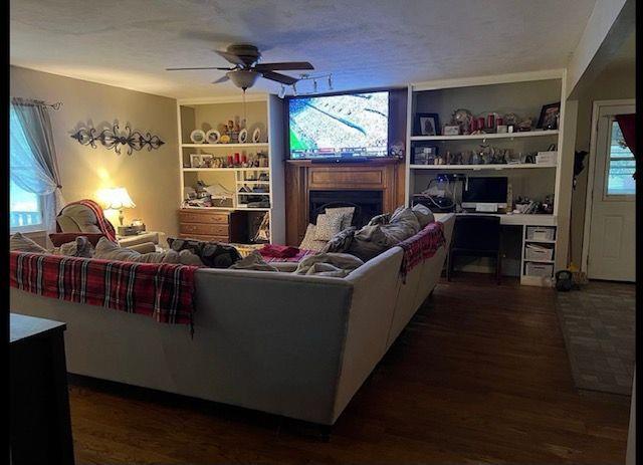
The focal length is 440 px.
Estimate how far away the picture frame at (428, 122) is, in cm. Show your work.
Opposite edges: (413, 124), (440, 124)
True span ≈ 33.5 cm
Span in the image = 440 − 413 = 27 px
Distance = focal length × true span / span in the image = 440 × 33.5 / 27 = 545.9 cm
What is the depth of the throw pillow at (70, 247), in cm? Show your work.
Opposite edges: (53, 249), (93, 253)
True span ≈ 22.7 cm
Span in the image = √((93 − 53)² + (253 − 249)²) = 40 px
Distance = focal length × true span / span in the image = 440 × 22.7 / 40 = 249.7 cm
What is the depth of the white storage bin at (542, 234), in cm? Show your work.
Opposite edges: (525, 233), (555, 234)
True span ≈ 33.3 cm
Span in the image = √((555 − 525)² + (234 − 233)²) = 30 px
Distance = focal length × true span / span in the image = 440 × 33.3 / 30 = 488.4 cm
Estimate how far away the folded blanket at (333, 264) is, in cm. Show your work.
Opposite edges: (298, 262), (361, 265)
True span ≈ 30.8 cm
Span in the image = √((361 − 298)² + (265 − 262)²) = 63 px
Distance = focal length × true span / span in the image = 440 × 30.8 / 63 = 215.1 cm
